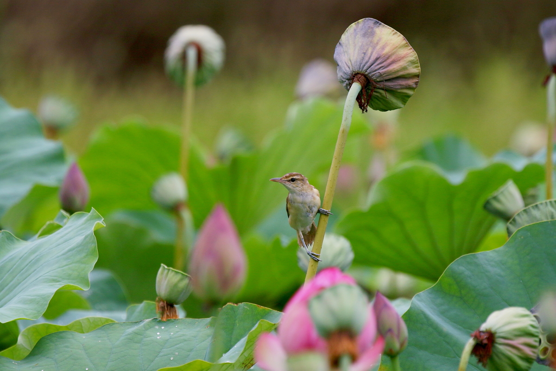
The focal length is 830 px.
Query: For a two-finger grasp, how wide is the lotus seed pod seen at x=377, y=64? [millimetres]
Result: About 119 mm.
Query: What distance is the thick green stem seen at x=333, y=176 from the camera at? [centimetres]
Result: About 102.6 cm.
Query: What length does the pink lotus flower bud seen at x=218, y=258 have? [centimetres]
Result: About 13.3 cm.
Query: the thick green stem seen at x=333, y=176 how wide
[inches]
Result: About 0.4 in.
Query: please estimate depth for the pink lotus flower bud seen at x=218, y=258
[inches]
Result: About 44.1 in.
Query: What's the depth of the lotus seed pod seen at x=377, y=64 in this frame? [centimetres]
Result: About 103.3 cm.
